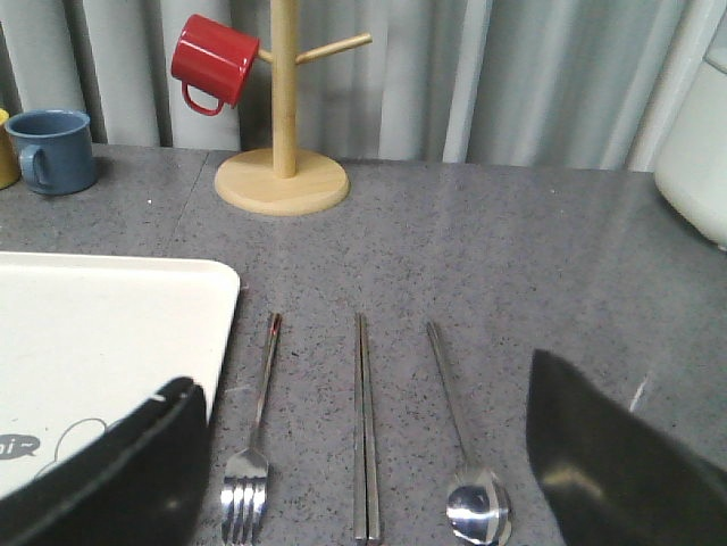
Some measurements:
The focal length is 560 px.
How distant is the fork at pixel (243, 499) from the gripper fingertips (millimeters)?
227 mm

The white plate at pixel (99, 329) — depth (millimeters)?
416 mm

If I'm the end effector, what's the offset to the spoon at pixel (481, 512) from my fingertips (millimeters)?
right by 63 mm / down by 171 mm / forward by 147 mm

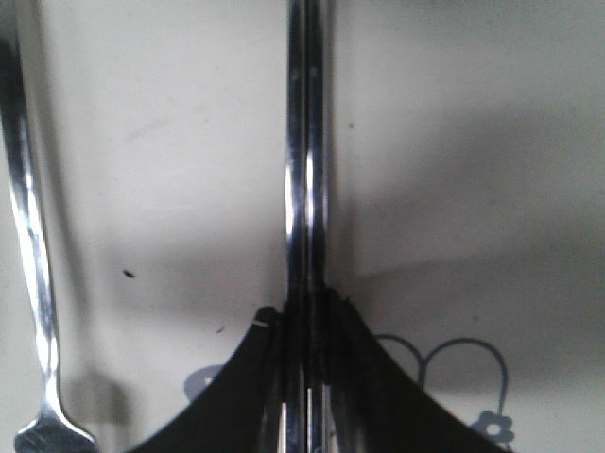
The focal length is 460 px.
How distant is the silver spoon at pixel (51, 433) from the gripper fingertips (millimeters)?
72 mm

